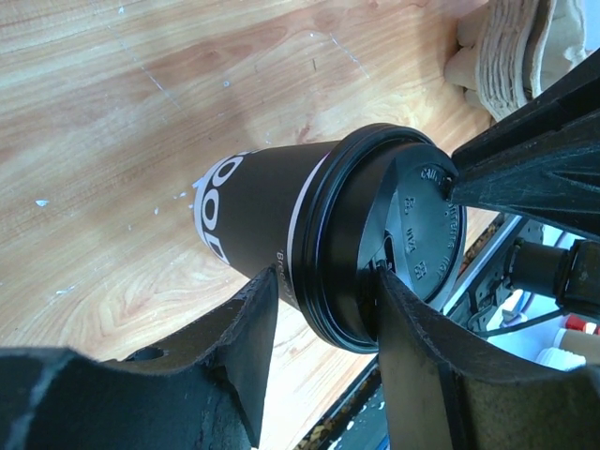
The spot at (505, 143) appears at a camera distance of 15.2 centimetres.
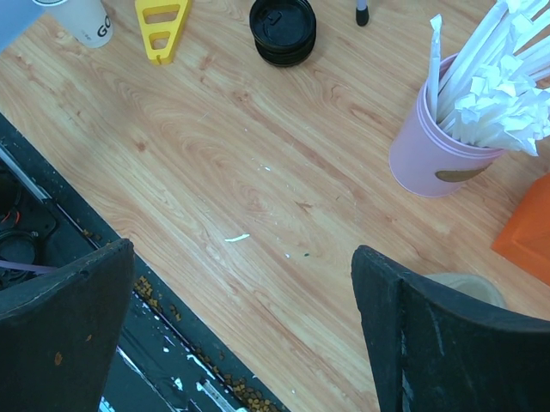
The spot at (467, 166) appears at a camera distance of 38.4 centimetres.
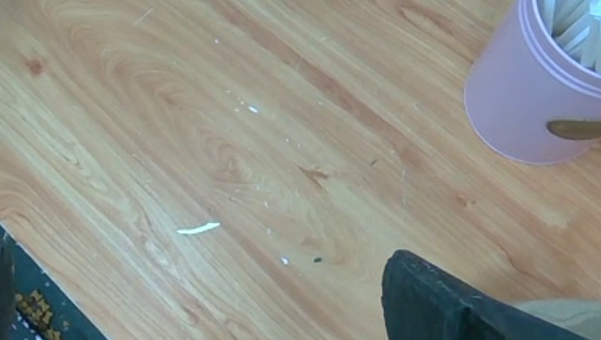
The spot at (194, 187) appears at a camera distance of 49.8 centimetres.
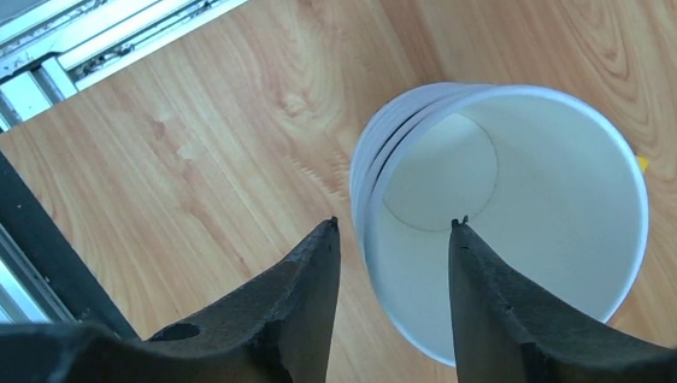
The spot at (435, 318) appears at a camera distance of 17.3 centimetres.
